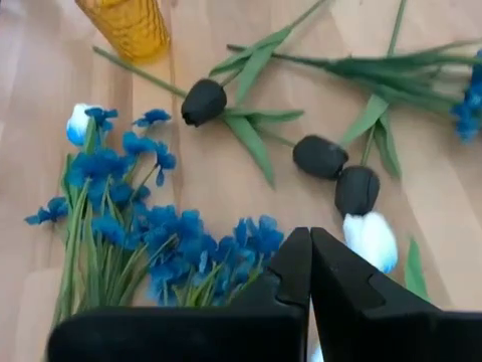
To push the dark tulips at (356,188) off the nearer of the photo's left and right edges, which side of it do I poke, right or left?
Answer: left
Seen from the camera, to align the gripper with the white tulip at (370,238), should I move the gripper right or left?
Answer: right
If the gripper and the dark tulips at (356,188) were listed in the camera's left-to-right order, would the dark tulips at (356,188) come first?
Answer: no
